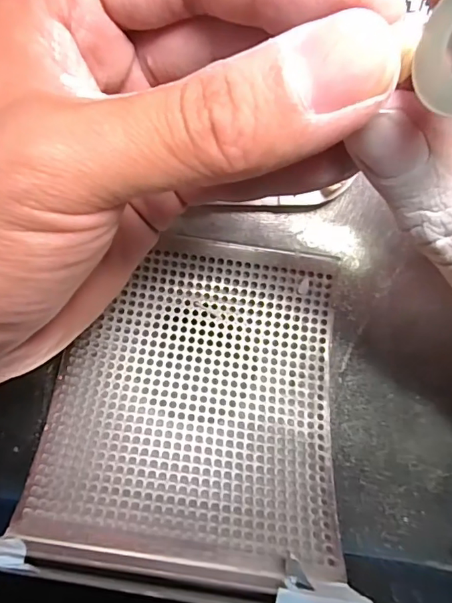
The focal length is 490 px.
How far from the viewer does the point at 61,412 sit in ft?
0.557

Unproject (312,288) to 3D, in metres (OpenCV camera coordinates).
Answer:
(0.033, -0.006, 0.192)

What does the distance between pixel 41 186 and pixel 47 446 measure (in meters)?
0.110

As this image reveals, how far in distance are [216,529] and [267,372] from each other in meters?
0.056

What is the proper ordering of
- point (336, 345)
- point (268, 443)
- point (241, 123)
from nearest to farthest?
point (241, 123) < point (268, 443) < point (336, 345)

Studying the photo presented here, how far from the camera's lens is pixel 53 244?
0.089 metres

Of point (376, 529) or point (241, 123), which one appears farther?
point (376, 529)

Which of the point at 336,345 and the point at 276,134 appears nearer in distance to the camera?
the point at 276,134

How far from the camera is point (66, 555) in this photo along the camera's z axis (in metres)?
0.127

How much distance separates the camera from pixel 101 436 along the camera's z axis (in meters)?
0.168

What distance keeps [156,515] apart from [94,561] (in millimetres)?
29

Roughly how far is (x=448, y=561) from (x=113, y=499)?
0.473ft

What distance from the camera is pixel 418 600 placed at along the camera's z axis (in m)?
0.223

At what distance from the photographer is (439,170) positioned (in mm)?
92

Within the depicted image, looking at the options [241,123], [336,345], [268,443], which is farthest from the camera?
[336,345]

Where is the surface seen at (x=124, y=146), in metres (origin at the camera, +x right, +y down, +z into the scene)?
(-0.018, -0.027, 0.081)

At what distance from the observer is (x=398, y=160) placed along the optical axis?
0.308 ft

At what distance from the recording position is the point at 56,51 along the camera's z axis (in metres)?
0.095

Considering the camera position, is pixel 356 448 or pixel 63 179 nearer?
pixel 63 179

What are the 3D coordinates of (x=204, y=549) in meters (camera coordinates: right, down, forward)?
(-0.007, 0.072, 0.151)

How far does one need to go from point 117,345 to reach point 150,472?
0.151 ft

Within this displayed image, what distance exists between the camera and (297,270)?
0.630 feet

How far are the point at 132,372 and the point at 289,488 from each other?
0.066 m
